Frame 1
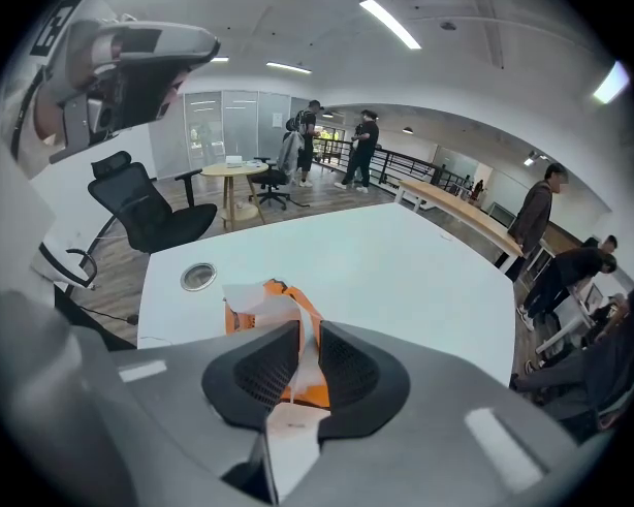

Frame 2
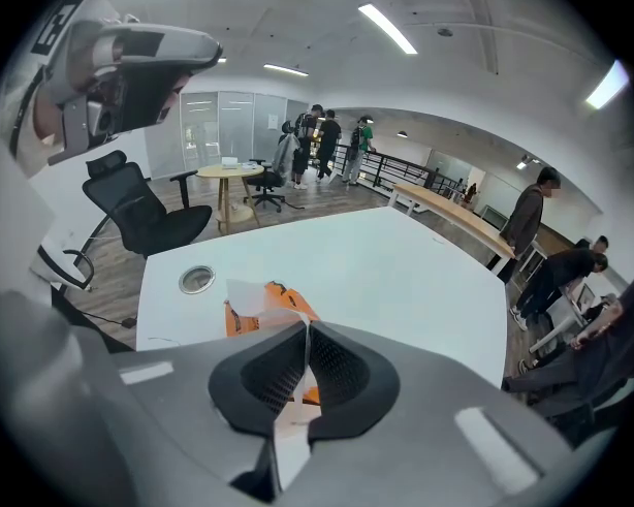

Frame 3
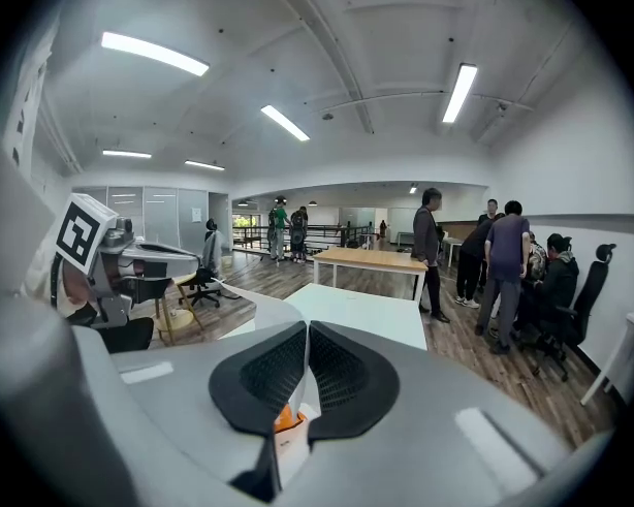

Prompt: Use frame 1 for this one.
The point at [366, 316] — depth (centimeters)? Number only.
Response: 23.3

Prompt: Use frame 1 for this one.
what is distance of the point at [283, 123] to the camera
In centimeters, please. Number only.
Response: 372.5

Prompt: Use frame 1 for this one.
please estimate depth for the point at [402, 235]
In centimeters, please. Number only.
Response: 42.7

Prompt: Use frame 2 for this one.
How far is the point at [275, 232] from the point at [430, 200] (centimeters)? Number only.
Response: 131.9

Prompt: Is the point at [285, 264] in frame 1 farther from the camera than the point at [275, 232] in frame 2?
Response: No.

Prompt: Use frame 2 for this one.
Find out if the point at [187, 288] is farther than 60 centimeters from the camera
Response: No.

